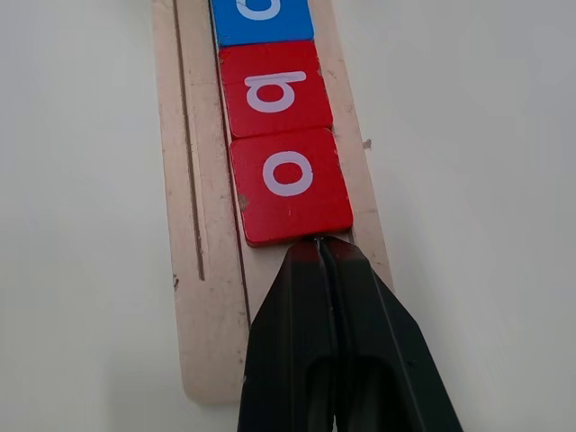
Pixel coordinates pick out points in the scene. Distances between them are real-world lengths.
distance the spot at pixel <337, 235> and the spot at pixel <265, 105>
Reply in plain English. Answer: About 42 millimetres, straight-line.
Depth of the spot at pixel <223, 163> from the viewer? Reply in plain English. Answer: About 102 millimetres from the camera.
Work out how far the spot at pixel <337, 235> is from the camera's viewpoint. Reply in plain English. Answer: 98 millimetres.
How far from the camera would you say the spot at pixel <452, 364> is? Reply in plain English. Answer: Close to 104 millimetres.
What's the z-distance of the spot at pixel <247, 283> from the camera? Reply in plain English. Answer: 93 millimetres, roughly.
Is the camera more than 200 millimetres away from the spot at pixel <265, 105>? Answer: no
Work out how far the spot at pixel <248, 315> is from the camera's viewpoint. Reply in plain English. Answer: It's about 90 millimetres away.
